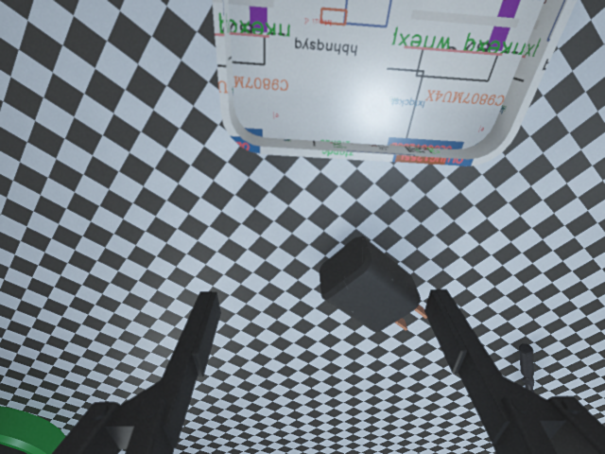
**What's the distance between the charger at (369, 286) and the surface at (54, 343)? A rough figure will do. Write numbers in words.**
One hundred ninety-seven millimetres.

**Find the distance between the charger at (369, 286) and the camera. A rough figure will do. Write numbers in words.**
One hundred thirty-six millimetres.

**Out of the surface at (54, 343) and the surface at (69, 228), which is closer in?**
The surface at (69, 228).

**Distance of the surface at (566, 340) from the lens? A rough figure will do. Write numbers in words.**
One hundred ninety-eight millimetres.

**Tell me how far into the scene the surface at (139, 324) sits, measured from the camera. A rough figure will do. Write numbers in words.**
One hundred eighty-five millimetres.

